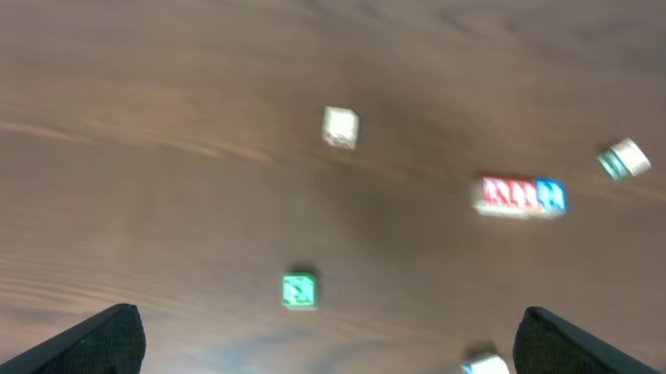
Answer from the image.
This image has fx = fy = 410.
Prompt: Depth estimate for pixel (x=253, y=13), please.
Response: 54.8 cm

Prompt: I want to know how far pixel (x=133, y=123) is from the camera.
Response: 48.2 cm

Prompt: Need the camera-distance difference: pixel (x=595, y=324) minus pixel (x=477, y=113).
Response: -7.8 cm

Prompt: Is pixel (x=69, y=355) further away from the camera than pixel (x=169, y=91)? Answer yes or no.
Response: no

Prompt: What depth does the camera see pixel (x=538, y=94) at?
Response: 53.5 cm

